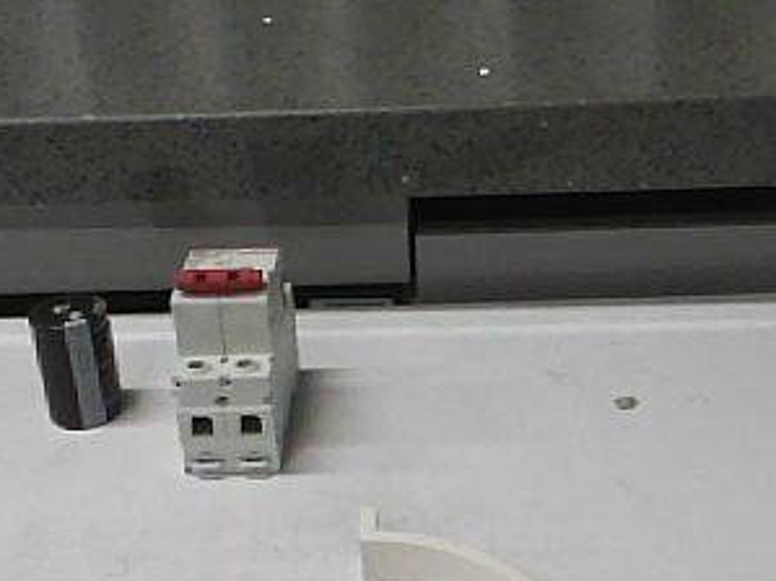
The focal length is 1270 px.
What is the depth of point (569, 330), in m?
0.554
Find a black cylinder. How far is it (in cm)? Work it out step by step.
Location: (68, 322)
Edge pixels: (63, 295), (93, 427)
Span in the image = sqrt((93 - 63)^2 + (427 - 295)^2) = 135 px
Physical span ≈ 5.3 cm
Depth = focal length * physical span / span in the image = 1270 * 5.3 / 135 = 49.9 cm
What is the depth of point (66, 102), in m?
0.555
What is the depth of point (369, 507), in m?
0.449
